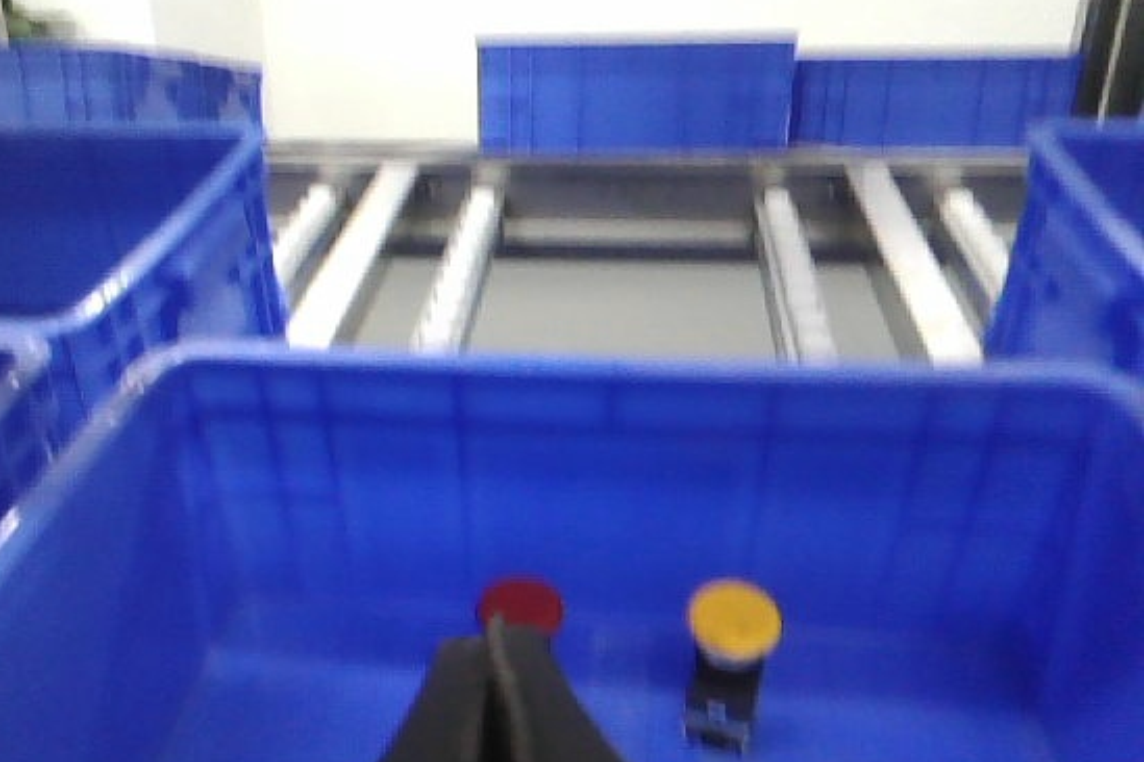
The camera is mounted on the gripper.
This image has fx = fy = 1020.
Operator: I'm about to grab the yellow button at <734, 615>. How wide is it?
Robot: 0.037 metres, roughly.
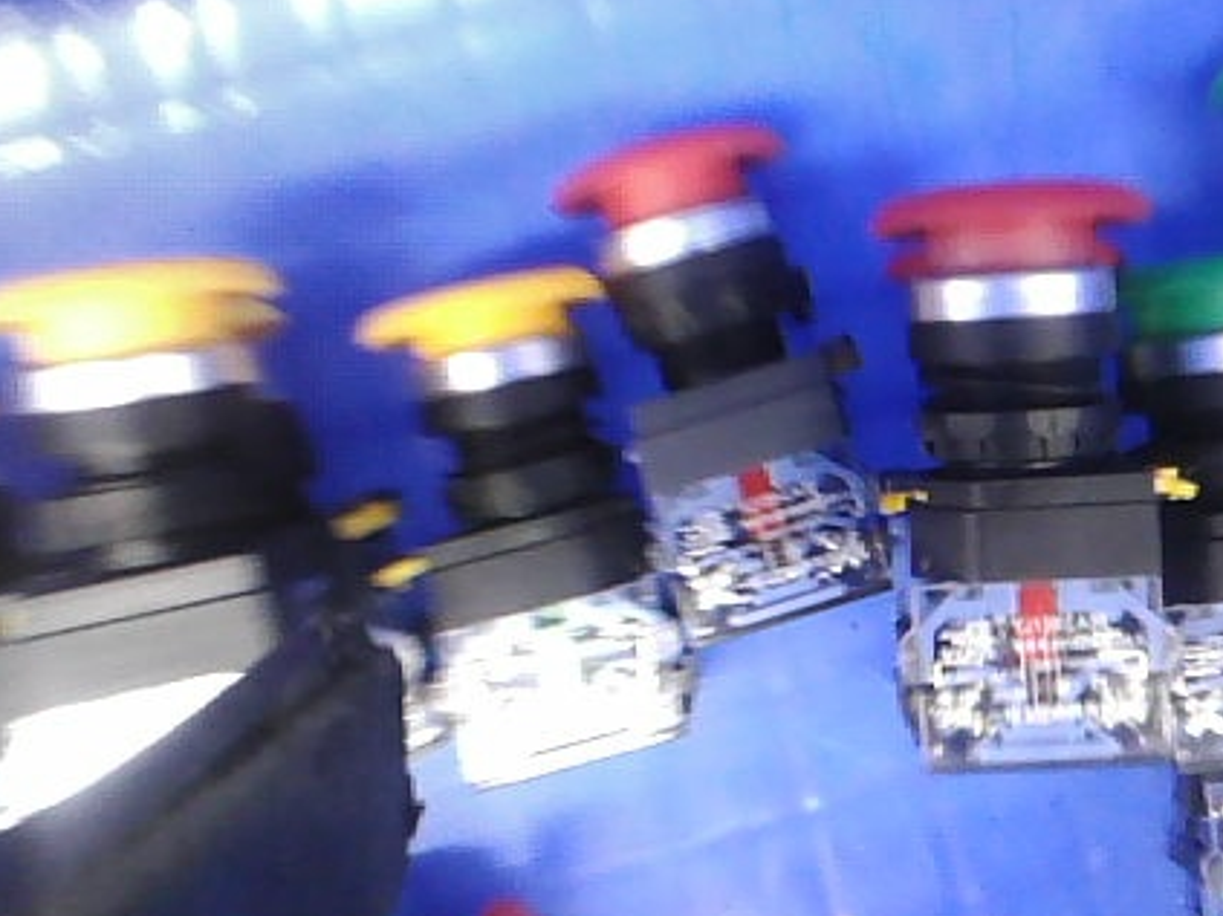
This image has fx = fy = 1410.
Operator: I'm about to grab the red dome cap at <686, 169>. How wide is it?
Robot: 0.011 metres, roughly.
